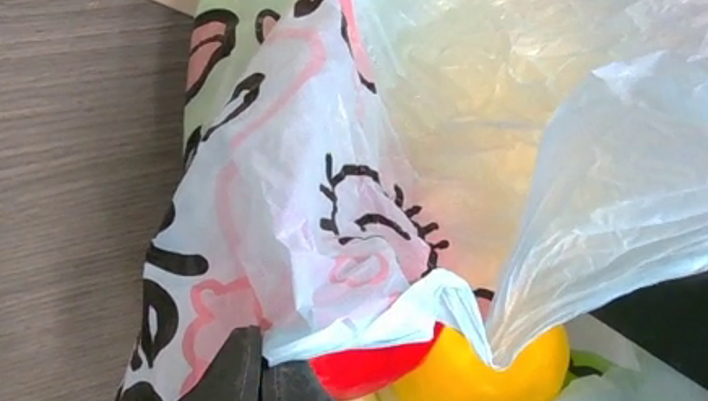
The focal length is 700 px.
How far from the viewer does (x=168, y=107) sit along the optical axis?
30.8 cm

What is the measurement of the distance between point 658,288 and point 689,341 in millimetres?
26

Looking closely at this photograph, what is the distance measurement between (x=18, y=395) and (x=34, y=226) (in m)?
0.067

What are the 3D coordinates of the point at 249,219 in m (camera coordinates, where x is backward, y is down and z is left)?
(-0.148, 0.004, 0.022)

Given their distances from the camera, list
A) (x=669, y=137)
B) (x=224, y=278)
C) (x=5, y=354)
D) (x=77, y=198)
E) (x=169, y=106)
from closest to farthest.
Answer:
(x=224, y=278)
(x=669, y=137)
(x=5, y=354)
(x=77, y=198)
(x=169, y=106)

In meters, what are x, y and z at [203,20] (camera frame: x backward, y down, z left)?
(-0.267, -0.068, 0.057)

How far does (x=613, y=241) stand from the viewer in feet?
0.600

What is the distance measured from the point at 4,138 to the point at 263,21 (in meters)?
0.117

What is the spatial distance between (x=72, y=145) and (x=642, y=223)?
0.215 metres

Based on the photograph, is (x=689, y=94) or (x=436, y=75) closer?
(x=689, y=94)

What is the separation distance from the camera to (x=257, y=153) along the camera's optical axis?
0.512 feet

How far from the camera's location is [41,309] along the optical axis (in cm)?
26.2

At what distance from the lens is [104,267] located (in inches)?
10.95

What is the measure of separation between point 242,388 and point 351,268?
0.042 metres

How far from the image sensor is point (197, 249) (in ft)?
0.517

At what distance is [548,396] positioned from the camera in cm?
27.2

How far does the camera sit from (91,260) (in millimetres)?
276

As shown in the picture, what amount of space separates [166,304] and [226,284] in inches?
0.89

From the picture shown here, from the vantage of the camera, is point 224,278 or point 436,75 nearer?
point 224,278

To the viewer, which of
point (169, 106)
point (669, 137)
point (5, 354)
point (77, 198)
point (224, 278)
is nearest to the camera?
point (224, 278)

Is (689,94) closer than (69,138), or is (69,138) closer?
(689,94)

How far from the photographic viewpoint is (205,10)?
10.55 inches

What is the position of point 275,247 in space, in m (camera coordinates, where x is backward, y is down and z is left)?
(-0.140, 0.009, 0.016)
